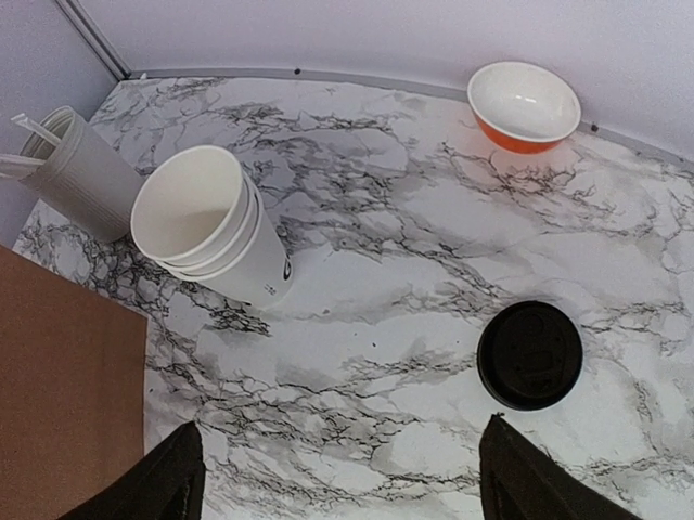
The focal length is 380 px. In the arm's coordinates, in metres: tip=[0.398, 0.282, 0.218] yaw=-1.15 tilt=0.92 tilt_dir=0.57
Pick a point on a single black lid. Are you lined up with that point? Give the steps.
Single black lid: pixel (529, 354)
Spot straight below the gripper: (391, 431)
Error right in the picture ≈ 0.112 m
Error up in the picture ≈ 0.047 m
Picture right, in the arm's axes = (cos(yaw), sin(yaw)) = (cos(-1.15), sin(-1.15)) = (0.408, -0.913)
Picture up, in the arm's axes = (-sin(yaw), cos(yaw)) = (0.913, 0.408)
Move = error right × picture right + error up × picture up = 0.112 × (0.408, -0.913) + 0.047 × (0.913, 0.408) = (0.089, -0.083) m
Target = tip + move = (0.398, 0.282) + (0.089, -0.083) = (0.487, 0.199) m
Length of the move = √(0.089² + (-0.083)²) = 0.122 m
Lined up (within 0.02 m)? 0.122 ≥ 0.02, so no
